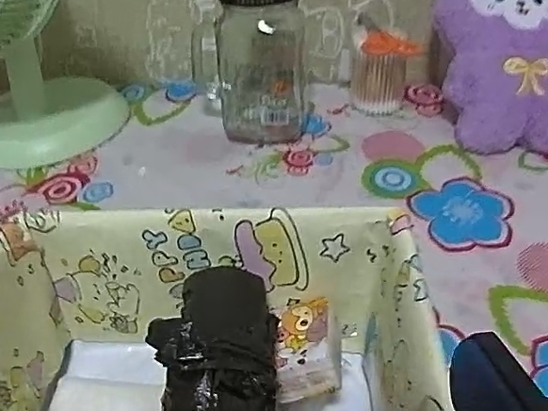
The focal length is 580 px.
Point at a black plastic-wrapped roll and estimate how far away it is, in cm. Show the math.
Position in the image: (217, 377)
Edge pixels: (164, 382), (277, 376)
Apparent size = sqrt((277 - 164)**2 + (382 - 376)**2) = 113 px
Actual size ~ 4.4 cm
Depth = focal length * actual size / apparent size = 580 * 4.4 / 113 = 22.6 cm
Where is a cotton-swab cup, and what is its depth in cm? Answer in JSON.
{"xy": [379, 75], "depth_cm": 52.3}
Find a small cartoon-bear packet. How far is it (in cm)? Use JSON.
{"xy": [307, 344], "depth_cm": 24.5}
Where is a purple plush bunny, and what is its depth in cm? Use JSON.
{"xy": [509, 47], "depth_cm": 44.4}
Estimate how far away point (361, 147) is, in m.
0.49
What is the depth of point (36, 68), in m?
0.54
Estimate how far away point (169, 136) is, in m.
0.54
